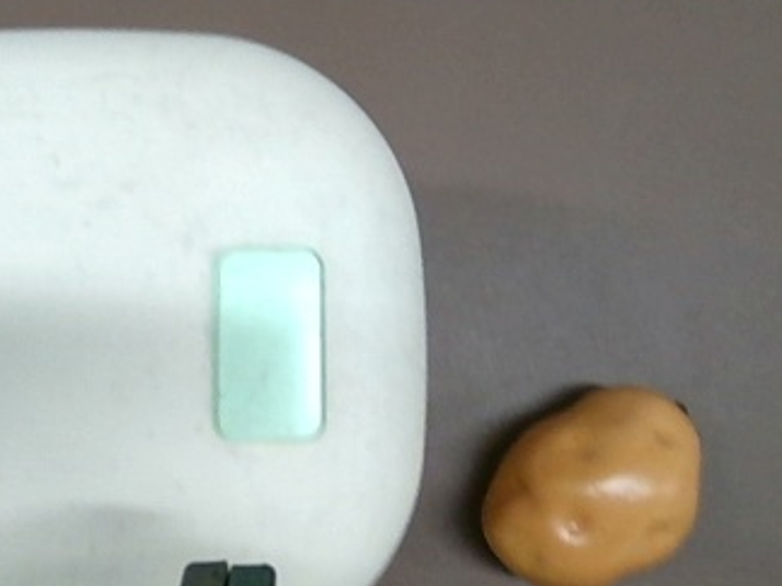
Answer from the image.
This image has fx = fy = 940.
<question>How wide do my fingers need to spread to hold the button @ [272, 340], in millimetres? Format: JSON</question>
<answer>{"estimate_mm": 25}</answer>
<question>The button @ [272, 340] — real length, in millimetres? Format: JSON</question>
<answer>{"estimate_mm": 45}</answer>
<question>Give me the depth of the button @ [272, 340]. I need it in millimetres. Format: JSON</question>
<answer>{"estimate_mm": 217}</answer>
